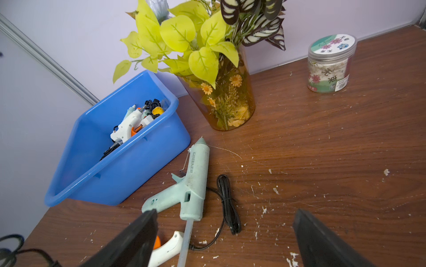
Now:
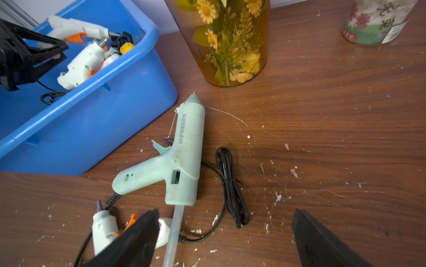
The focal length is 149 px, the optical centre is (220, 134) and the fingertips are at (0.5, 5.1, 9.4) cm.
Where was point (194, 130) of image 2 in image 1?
[200, 162]
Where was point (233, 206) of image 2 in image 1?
[229, 218]
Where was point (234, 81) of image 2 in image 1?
[231, 126]
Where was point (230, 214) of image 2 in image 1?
[228, 225]
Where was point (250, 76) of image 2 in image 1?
[242, 121]
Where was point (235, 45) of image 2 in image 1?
[228, 103]
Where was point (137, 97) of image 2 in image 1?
[163, 143]
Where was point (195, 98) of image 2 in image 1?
[202, 140]
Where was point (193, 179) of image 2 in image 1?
[200, 199]
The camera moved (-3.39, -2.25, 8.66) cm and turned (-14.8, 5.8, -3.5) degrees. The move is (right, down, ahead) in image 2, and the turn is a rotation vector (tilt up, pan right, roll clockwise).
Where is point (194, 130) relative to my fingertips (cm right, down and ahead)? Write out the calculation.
Same point in image 1: (200, 162)
Lens distortion: small, but non-square pixels can throw off triangulation
Depth by eye ≈ 22.1 cm
Right of the camera = (x - centre x) · depth / focal length = (194 - 220) · 22.1 / 149 = -3.9 cm
Down from the camera = (y - centre y) · depth / focal length = (130 - 134) · 22.1 / 149 = -0.6 cm
From the fingertips = (right, down, depth) - fingertips = (-3.9, -0.6, 22.1) - (0.5, 5.1, 9.4) = (-4.4, -5.7, 12.7) cm
Between the fingers? no
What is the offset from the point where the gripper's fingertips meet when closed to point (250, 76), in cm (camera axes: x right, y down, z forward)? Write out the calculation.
Same point in image 1: (242, 121)
Lens distortion: small
Without the rotation = (242, 121) rotated by (14.8, -5.8, 3.5) degrees = (230, 82)
Shift in x = 230 - 250 = -20 px
Pixels from centre = 230 - 220 = 10 px
Depth = (focal length · move right - pixels from centre · move ahead) / shift = (149 · (-3.39) - 10 · 8.66) / (-20) = (-505.11 - 86.6) / (-20) = -591.71 / (-20) = 29.6 cm
Right of the camera ≈ 6.0 cm
Down from the camera ≈ -10.7 cm
From the fingertips = (right, down, depth) - fingertips = (6.0, -10.7, 29.6) - (0.5, 5.1, 9.4) = (5.5, -15.8, 20.2) cm
Between the fingers? no
